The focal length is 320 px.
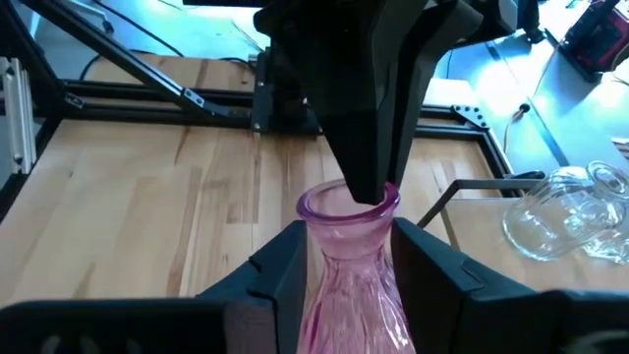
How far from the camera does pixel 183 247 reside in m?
0.41

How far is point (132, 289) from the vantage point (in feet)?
1.22

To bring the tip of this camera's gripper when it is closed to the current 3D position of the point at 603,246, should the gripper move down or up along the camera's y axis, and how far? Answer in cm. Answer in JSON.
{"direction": "down", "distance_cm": 4.8}

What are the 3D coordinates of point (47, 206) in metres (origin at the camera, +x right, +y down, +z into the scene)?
(-0.359, 0.040, 0.415)

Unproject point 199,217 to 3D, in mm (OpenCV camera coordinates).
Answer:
(-167, 56, 438)

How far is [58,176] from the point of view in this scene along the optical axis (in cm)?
44.3

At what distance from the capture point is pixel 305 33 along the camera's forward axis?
4.56 inches

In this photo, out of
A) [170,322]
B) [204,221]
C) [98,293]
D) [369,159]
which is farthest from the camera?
[204,221]

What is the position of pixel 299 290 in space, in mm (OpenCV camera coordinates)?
(-6, 30, 83)

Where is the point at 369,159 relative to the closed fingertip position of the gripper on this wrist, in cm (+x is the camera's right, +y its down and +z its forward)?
(0.7, -2.5, 0.6)

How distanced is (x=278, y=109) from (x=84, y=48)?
0.41 meters

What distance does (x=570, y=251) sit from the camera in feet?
1.03

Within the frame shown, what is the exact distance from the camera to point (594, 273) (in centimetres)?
30.4

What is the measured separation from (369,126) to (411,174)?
0.45 m

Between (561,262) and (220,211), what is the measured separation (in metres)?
0.40

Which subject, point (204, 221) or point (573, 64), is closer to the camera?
point (204, 221)

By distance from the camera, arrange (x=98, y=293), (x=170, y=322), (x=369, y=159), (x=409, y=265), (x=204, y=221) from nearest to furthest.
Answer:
(x=170, y=322) → (x=409, y=265) → (x=369, y=159) → (x=98, y=293) → (x=204, y=221)

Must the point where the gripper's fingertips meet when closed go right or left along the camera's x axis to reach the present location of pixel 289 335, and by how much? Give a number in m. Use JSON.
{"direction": "left", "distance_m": 0.018}

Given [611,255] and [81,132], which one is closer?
[611,255]

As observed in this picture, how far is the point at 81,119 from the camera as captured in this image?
506 mm

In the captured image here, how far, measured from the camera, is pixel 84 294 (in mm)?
361

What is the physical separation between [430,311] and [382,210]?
41 millimetres

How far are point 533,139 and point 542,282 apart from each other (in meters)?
2.05

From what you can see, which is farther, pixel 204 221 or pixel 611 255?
pixel 204 221

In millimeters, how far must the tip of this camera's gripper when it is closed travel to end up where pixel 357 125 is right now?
37

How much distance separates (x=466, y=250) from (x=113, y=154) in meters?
0.49

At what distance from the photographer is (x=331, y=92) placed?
0.382 feet
